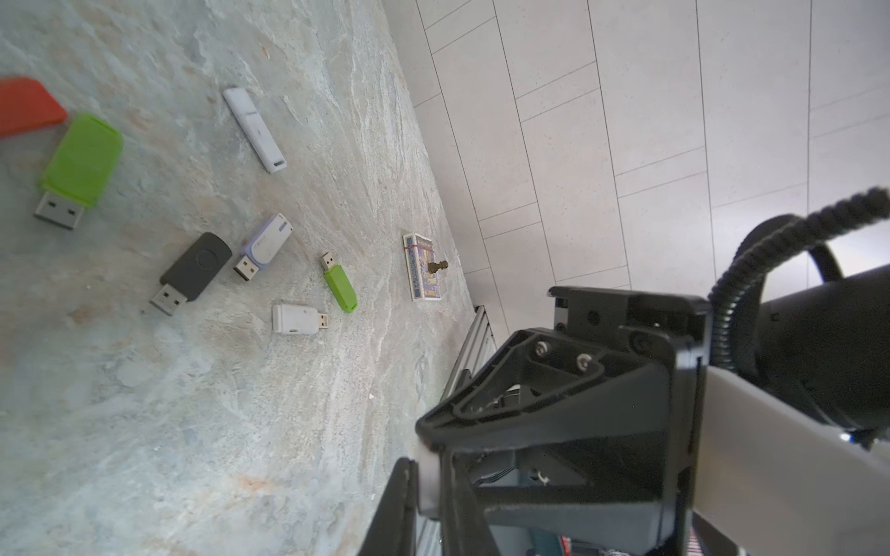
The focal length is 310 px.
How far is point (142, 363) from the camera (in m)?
0.151
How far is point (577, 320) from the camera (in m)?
0.137
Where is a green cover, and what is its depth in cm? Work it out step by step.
Position in the image: (335, 276)
Edges: (331, 268), (354, 309)
Size in pixels = √((354 − 331)² + (309 − 268)²) = 47 px
True size ≈ 4.1 cm
Distance from the camera = focal length × true size ÷ size in pixels = 310 × 4.1 ÷ 47 = 27.0 cm
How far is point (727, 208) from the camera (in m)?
0.522
